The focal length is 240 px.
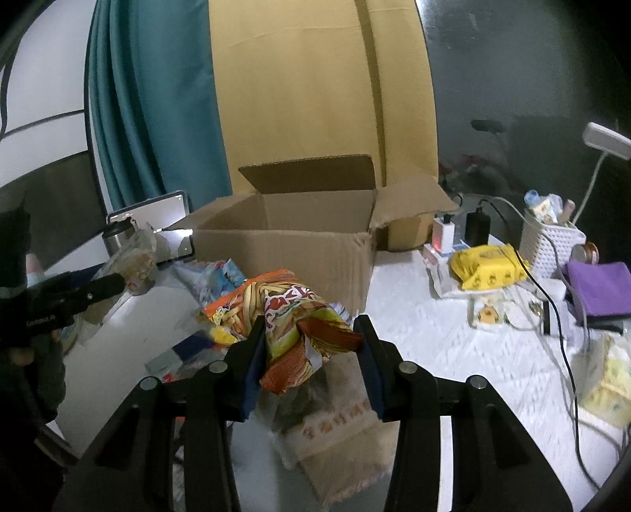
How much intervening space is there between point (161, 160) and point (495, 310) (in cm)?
76.3

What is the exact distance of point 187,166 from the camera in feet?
1.735

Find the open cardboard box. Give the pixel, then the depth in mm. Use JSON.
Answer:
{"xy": [300, 243], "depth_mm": 300}

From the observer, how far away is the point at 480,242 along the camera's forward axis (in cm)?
39.5

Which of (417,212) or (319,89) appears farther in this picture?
(319,89)

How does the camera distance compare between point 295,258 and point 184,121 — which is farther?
point 184,121

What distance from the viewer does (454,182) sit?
2.074 ft

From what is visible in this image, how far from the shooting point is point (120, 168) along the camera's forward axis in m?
0.489

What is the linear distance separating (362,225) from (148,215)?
20.85 inches

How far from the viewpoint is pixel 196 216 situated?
1.473ft

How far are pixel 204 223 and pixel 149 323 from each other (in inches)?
8.15

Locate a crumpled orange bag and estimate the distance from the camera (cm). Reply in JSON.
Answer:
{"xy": [292, 315], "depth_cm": 10.8}

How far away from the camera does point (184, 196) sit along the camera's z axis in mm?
542

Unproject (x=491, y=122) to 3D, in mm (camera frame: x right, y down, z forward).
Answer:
(592, -448, 547)

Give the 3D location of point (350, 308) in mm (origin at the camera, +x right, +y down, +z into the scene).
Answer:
(48, 65, 304)

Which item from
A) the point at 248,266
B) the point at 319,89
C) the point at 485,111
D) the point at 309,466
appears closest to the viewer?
the point at 309,466

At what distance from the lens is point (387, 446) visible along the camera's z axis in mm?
149

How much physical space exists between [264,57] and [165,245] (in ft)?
1.592

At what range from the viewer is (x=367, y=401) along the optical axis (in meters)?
0.193
